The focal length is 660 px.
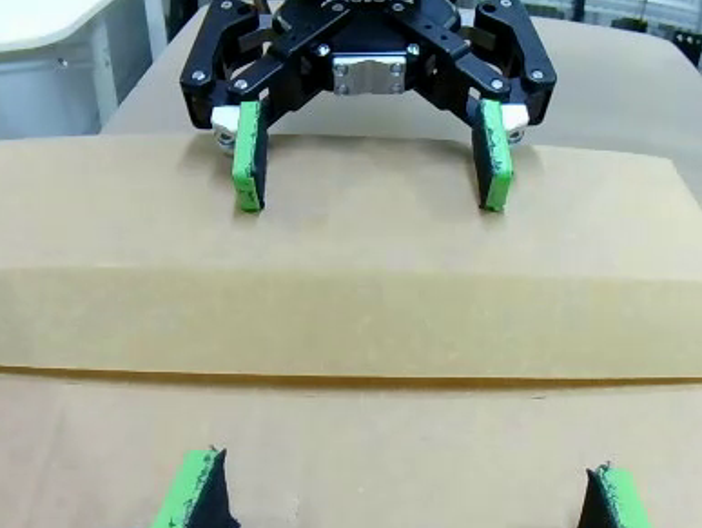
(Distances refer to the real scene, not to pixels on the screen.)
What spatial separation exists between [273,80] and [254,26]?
38 mm

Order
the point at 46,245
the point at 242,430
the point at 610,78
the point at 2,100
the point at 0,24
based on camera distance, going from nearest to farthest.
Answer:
the point at 242,430 → the point at 46,245 → the point at 610,78 → the point at 0,24 → the point at 2,100

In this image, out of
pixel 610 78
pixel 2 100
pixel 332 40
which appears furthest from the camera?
pixel 2 100

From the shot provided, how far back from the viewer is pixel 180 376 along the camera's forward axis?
172 millimetres

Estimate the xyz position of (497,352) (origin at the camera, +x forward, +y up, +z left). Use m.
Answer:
(0.182, -0.025, -0.042)

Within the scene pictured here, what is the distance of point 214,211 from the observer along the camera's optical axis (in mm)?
248

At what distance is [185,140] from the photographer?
0.297 m

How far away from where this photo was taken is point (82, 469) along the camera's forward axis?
14.7 centimetres

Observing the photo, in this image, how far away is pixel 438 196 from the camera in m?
0.256

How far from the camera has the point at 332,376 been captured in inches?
6.81

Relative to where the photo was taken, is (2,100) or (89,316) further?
(2,100)

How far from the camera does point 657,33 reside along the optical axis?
151.9cm

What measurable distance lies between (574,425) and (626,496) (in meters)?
0.044

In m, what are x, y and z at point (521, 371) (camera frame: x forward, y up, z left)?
(0.177, -0.029, -0.048)

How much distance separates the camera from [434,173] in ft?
0.883

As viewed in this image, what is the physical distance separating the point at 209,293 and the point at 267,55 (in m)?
0.107

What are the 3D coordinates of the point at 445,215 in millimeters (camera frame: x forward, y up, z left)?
(247, 19, -36)

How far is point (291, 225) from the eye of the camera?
0.241 meters

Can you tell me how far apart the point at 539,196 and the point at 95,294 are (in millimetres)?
173

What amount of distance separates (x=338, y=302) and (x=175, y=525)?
0.109 metres

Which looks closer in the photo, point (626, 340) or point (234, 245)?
point (626, 340)

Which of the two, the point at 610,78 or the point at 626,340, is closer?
the point at 626,340

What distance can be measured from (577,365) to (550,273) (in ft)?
0.145
